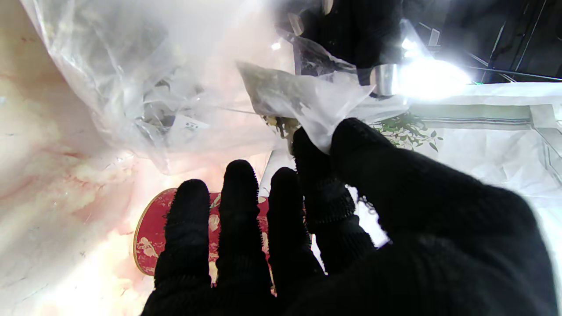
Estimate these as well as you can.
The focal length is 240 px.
Between the point at column 129, row 265 and the point at column 179, row 250, the one that lies farther from the camera is the point at column 129, row 265.
Between the point at column 55, row 149 and the red box seen at column 151, row 232, the one that lies farther from the camera is the red box seen at column 151, row 232.
Between the point at column 23, row 296 and the point at column 179, row 248, the one that lies farther from the camera is the point at column 23, row 296.
Between the point at column 449, row 107 and the point at column 24, row 19, the one that lies farther from the camera is the point at column 449, row 107.
Measured point to point, the red box seen at column 151, row 232 and the point at column 129, row 265 are 4.3 cm apart.
distance from the point at column 55, row 149 to the point at column 24, row 19 is roughly 8.9 cm
